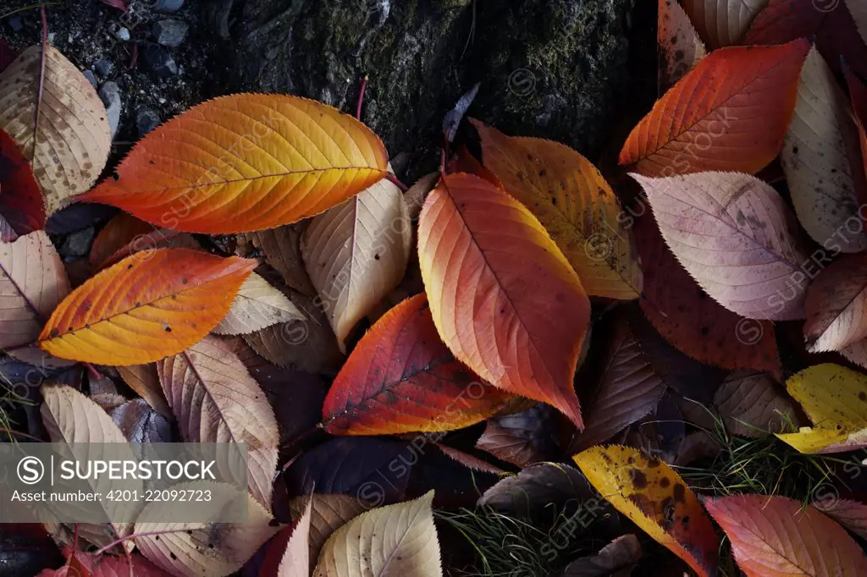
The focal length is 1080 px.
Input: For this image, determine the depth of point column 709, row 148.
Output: 35.3 cm
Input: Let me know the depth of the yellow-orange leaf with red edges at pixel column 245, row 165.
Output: 33.9 cm
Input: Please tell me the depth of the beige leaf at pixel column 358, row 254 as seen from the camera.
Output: 35.2 cm
